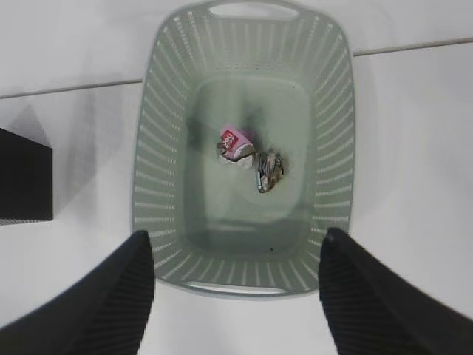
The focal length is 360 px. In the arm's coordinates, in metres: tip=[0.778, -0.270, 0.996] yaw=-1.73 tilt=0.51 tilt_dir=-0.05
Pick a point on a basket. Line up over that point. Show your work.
Basket: pixel (270, 74)
Spot straight below the gripper: (243, 208)
Offset right in the picture ≈ 0.027 m
Offset up in the picture ≈ 0.130 m
Picture right, in the arm's axes = (cos(yaw), sin(yaw)) = (cos(-1.73), sin(-1.73)) = (-0.159, -0.987)
Picture up, in the arm's axes = (-sin(yaw), cos(yaw)) = (0.987, -0.159)
Move = offset right · picture right + offset up · picture up = 0.027 · (-0.159, -0.987) + 0.130 · (0.987, -0.159) = (0.124, -0.047) m
Goal = tip + move = (0.778, -0.270) + (0.124, -0.047) = (0.902, -0.317) m
Distance to move = √(0.124² + (-0.047)²) = 0.133 m
Already lined up (within 0.02 m)? 0.133 ≥ 0.02, so no
